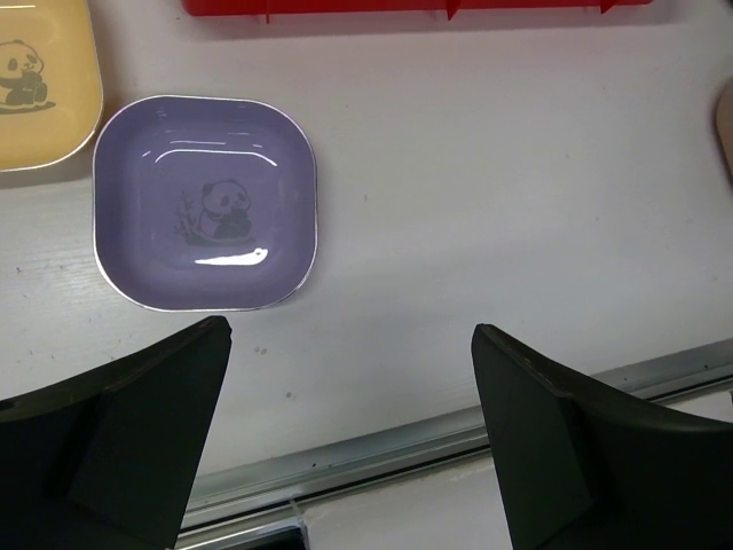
Give the 3D distance separating the point at (515, 417) and the yellow panda dish located at (41, 80). -> Roughly 36.8 centimetres
Quick one: the lavender panda dish located at (204, 204) or the point at (515, 417), which is farther out from the camera? -> The lavender panda dish located at (204, 204)
Could you estimate how far the yellow panda dish located at (41, 80) is from the camera? -> Roughly 30.6 centimetres
Is the camera more than 4.3 centimetres away from the point at (117, 476)? Answer yes or no. -> Yes
What distance separates the point at (485, 224) from the camera? -> Roughly 37.8 centimetres
Estimate how far the lavender panda dish located at (204, 204) lies from the point at (91, 73) in the physical scene. -> Roughly 11.2 centimetres
What's the camera depth reading for the point at (81, 476)? -> Roughly 7.5 centimetres
